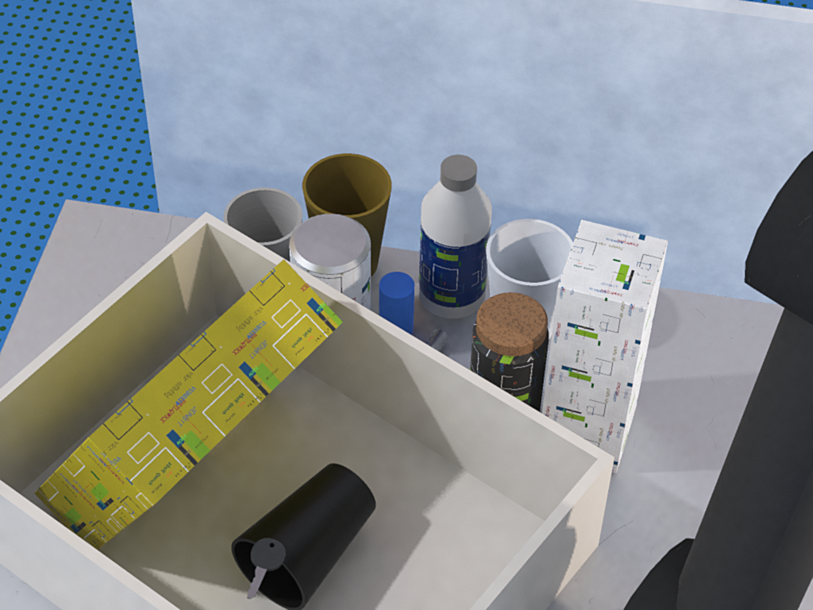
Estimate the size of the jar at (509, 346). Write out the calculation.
True size ~ 7.7 cm
Edges: (504, 390), (516, 292)
Size in pixels = sqrt((516 - 504)**2 + (390 - 292)**2) = 99 px
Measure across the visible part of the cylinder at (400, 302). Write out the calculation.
True size ~ 2.9 cm
Edges: (379, 302), (414, 303)
Size in pixels = sqrt((414 - 379)**2 + (303 - 302)**2) = 35 px
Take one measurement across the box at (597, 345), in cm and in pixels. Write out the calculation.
True size ~ 7.5 cm
Edges: (552, 337), (645, 355)
Size in pixels = sqrt((645 - 552)**2 + (355 - 337)**2) = 95 px
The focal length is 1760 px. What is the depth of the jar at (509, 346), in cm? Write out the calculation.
Depth = focal length * true size / size in pixels = 1760 * 7.7 / 99 = 136.9 cm
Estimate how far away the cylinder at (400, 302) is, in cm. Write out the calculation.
Depth = focal length * true size / size in pixels = 1760 * 2.9 / 35 = 145.8 cm
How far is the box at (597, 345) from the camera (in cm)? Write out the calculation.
Depth = focal length * true size / size in pixels = 1760 * 7.5 / 95 = 138.9 cm
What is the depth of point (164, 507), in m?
1.399
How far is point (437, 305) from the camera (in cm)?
152.5
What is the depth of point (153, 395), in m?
1.256
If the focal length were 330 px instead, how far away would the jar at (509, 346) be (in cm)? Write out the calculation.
Depth = focal length * true size / size in pixels = 330 * 7.7 / 99 = 25.7 cm
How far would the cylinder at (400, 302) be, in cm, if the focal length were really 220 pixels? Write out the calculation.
Depth = focal length * true size / size in pixels = 220 * 2.9 / 35 = 18.2 cm
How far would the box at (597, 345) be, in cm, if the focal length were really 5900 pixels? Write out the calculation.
Depth = focal length * true size / size in pixels = 5900 * 7.5 / 95 = 465.8 cm
